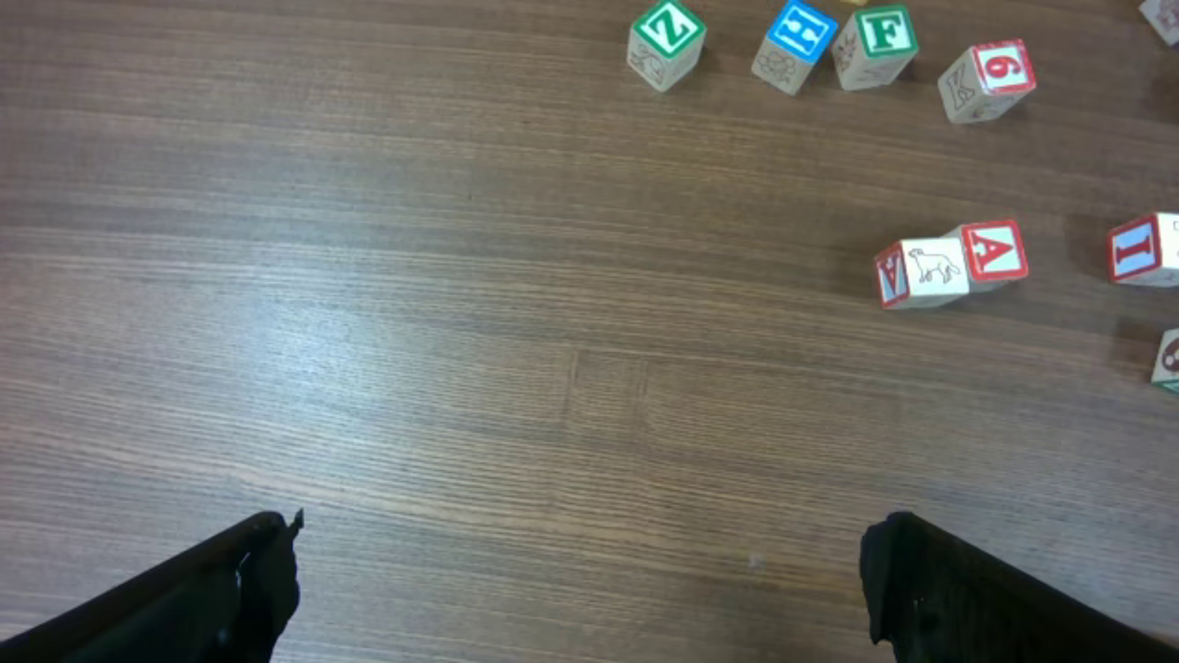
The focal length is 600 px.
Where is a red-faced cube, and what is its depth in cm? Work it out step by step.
Location: (1144, 242)
Opposite edges: (1143, 218), (1143, 284)
Span in pixels = 284 - 218 = 66 px
Actual span ≈ 3.4 cm
Depth = focal length * actual span / span in pixels = 600 * 3.4 / 66 = 30.9 cm
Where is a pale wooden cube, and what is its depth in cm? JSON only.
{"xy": [923, 282], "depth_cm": 28.8}
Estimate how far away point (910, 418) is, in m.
0.305
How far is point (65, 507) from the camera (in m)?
0.296
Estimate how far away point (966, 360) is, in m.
0.312
